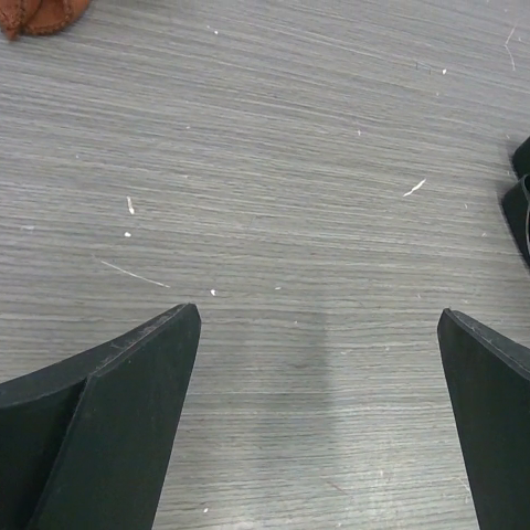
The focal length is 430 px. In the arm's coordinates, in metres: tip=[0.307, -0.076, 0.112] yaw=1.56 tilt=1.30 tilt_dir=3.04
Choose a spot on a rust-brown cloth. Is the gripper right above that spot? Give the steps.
Rust-brown cloth: pixel (28, 19)
Going straight down, the gripper lands at: (264, 364)
Gap right in the image ≈ -0.153 m
Gap up in the image ≈ 0.185 m
Image right, in the arm's axes = (cos(yaw), sin(yaw)) = (cos(1.56), sin(1.56)) = (0.011, 1.000)
Image up, in the arm's axes = (-sin(yaw), cos(yaw)) = (-1.000, 0.011)
Move = gap right × image right + gap up × image up = -0.153 × (0.011, 1.000) + 0.185 × (-1.000, 0.011) = (-0.187, -0.151) m
Target = tip + move = (0.307, -0.076) + (-0.187, -0.151) = (0.120, -0.227) m
Distance to move = √((-0.187)² + (-0.151)²) = 0.240 m
Lined up (within 0.02 m)? 0.240 ≥ 0.02, so no
